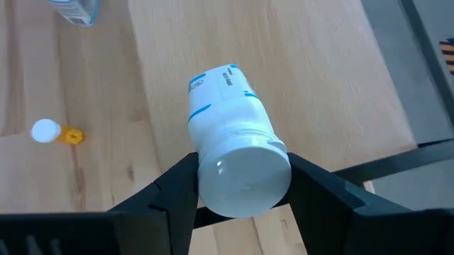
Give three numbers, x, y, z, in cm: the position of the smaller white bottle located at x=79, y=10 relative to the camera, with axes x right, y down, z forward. (-19.6, -15.6, 30.8)
